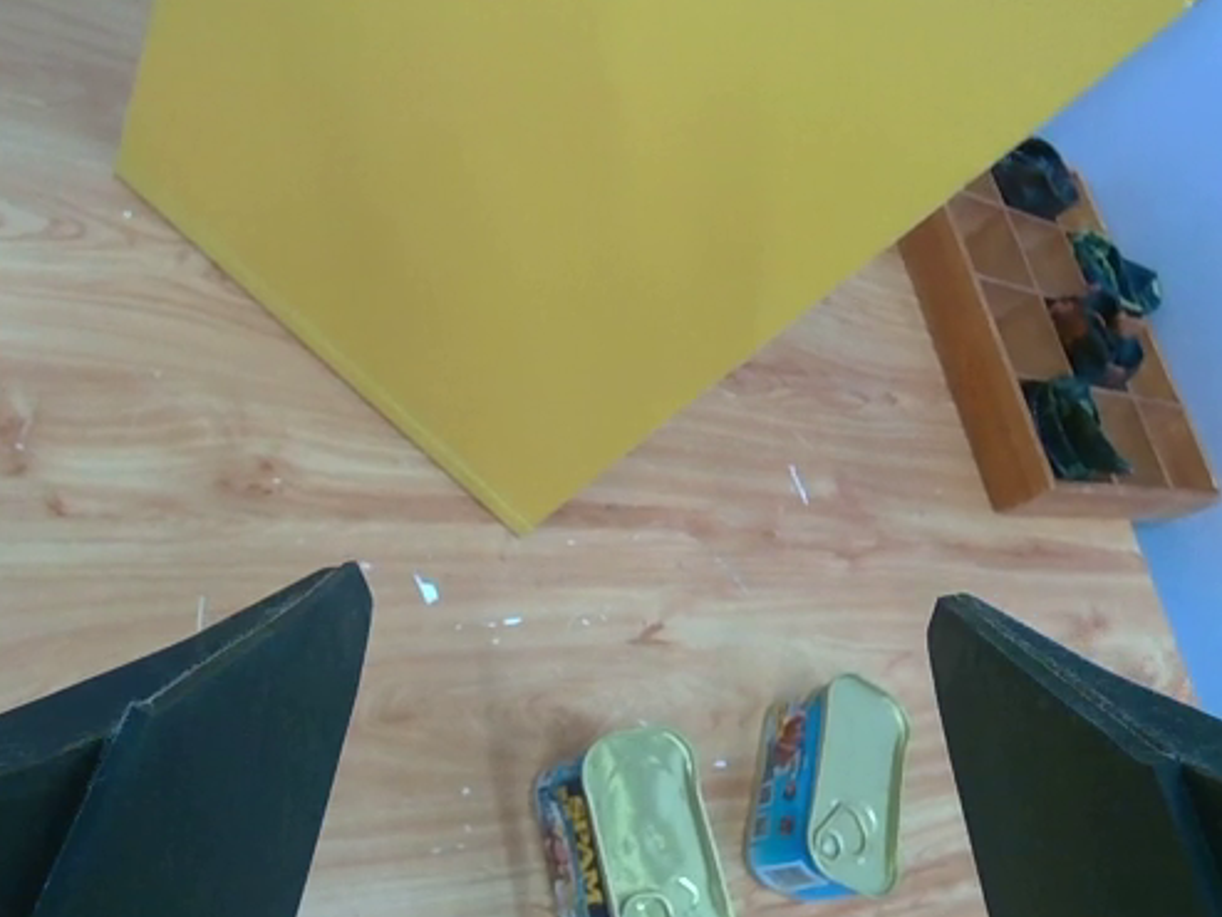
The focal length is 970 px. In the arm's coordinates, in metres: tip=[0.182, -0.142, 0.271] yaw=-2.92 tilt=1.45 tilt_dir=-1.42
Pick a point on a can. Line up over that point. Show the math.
Can: at (645, 910)
Spot straight below the gripper: (241, 861)
Gap right in the image: about 0.140 m
Gap up in the image: about -0.006 m
Image right, in the arm's axes = (cos(yaw), sin(yaw)) = (cos(-2.92), sin(-2.92)) = (-0.976, -0.220)
Image up, in the arm's axes = (-sin(yaw), cos(yaw)) = (0.220, -0.976)
Move = gap right * image right + gap up * image up = 0.140 * (-0.976, -0.220) + (-0.006) * (0.220, -0.976) = (-0.138, -0.025) m
Goal = tip + move = (0.182, -0.142) + (-0.138, -0.025) = (0.044, -0.167) m
Distance to move = sqrt((-0.138)^2 + (-0.025)^2) = 0.140 m
Already lined up (within 0.02 m)? 0.140 >= 0.02, so no
